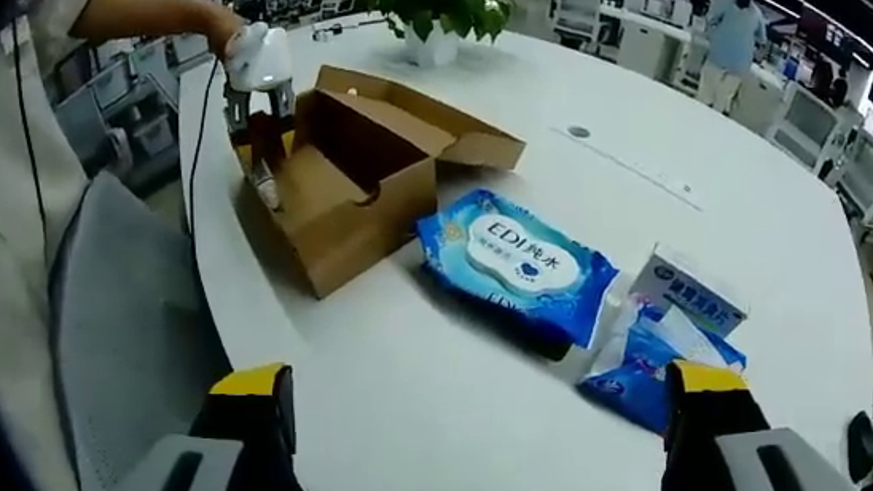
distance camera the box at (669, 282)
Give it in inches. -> Around 10.7 inches.
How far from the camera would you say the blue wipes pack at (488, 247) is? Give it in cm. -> Around 30.0 centimetres.
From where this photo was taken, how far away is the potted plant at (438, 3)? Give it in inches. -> Around 25.1 inches.
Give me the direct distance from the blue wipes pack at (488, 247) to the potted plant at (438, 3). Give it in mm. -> Around 621 millimetres.
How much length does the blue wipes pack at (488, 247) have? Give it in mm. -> Around 173 millimetres.
